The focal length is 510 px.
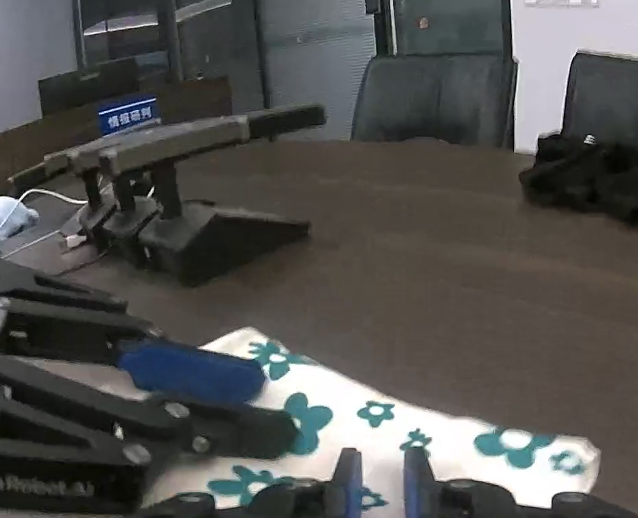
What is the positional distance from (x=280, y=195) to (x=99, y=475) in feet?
1.962

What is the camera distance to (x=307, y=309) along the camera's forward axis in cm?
36.4

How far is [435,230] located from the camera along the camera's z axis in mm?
490

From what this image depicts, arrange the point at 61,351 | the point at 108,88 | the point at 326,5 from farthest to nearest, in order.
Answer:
1. the point at 326,5
2. the point at 108,88
3. the point at 61,351

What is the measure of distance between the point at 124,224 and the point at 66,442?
0.431 meters

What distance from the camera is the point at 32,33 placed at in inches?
129.98

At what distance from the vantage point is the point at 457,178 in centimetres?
67.8

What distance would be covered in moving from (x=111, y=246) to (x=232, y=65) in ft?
12.536

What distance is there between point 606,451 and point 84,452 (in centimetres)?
20.9

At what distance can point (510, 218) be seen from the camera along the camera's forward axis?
0.505 m

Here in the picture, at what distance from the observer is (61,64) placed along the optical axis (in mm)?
3559

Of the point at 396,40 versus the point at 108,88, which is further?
the point at 396,40

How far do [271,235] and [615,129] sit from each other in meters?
0.985

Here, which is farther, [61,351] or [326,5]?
[326,5]

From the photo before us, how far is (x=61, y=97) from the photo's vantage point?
206.6 centimetres

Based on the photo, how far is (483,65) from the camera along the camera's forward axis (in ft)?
4.254

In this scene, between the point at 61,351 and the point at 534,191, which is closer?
the point at 61,351

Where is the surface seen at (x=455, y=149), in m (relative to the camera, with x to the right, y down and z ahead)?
(0.237, -0.200, 0.875)

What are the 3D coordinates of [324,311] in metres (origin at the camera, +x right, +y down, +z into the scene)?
(0.004, 0.036, 0.358)

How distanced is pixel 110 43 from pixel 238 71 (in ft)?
3.860

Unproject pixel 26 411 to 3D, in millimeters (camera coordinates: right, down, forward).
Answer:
(-73, 34, 107)

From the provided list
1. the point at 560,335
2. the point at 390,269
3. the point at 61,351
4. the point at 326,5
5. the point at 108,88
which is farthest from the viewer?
the point at 326,5

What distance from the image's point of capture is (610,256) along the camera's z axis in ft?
1.284
